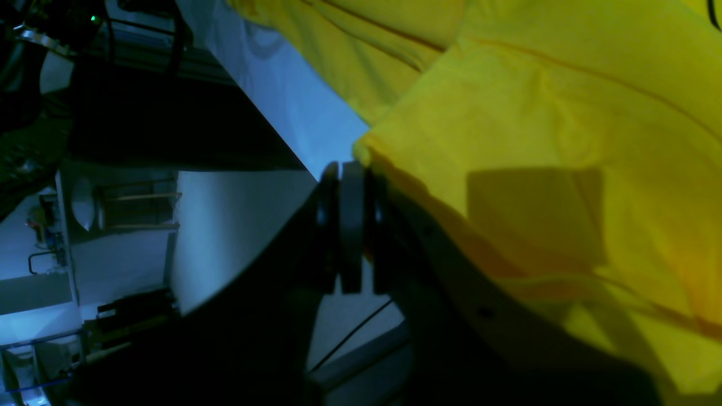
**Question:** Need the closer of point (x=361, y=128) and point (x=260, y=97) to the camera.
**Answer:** point (x=361, y=128)

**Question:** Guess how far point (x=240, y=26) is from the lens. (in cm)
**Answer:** 33.9 cm

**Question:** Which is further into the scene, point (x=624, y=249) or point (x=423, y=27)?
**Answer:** point (x=423, y=27)

